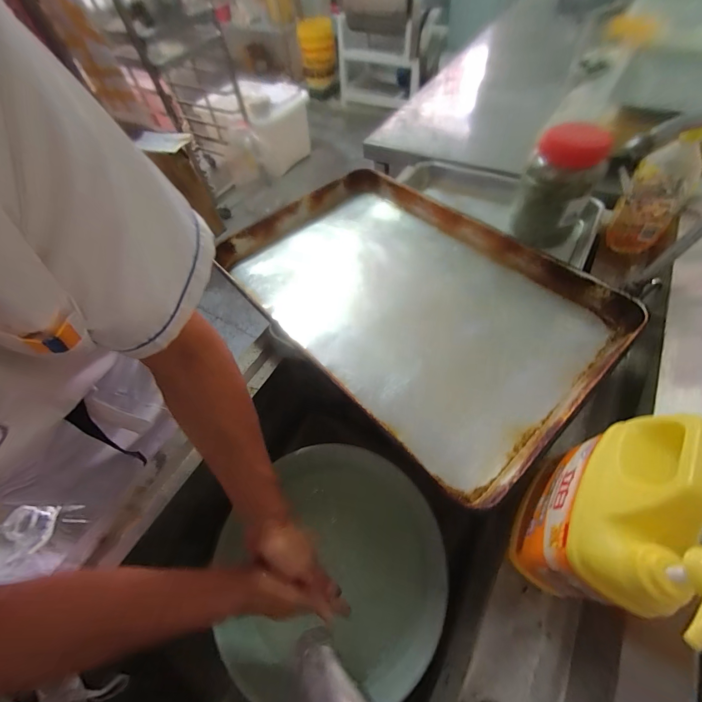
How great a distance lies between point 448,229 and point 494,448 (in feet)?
1.45

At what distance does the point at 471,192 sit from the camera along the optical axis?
83.2cm

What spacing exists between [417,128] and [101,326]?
3.737ft

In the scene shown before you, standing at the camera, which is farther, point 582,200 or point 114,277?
point 582,200

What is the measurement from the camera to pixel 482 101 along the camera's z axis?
1.18m

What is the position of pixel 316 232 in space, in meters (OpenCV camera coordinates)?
(-0.073, -0.249, 0.687)

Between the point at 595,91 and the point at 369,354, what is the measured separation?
1104 millimetres

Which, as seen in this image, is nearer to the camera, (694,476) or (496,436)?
(694,476)

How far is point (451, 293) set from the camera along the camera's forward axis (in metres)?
0.56

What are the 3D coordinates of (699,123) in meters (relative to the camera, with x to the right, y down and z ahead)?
(0.408, -0.267, 0.382)

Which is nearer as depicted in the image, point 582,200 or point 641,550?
point 641,550

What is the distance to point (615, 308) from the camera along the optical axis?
0.50 m

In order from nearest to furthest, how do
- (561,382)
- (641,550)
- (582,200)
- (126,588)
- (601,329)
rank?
(641,550), (126,588), (561,382), (601,329), (582,200)

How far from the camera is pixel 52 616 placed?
0.33 meters

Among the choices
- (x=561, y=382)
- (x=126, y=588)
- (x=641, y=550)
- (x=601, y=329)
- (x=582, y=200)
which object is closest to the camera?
(x=641, y=550)

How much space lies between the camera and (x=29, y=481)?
49.2 centimetres

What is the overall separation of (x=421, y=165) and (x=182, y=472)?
0.88m

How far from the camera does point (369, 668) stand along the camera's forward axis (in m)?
0.48

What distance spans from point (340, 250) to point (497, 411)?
417mm

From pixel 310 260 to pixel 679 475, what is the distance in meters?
0.58

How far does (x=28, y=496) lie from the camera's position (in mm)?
500

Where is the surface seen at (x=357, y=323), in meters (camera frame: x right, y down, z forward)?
(0.011, -0.045, 0.538)

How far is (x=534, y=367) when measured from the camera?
0.47 metres
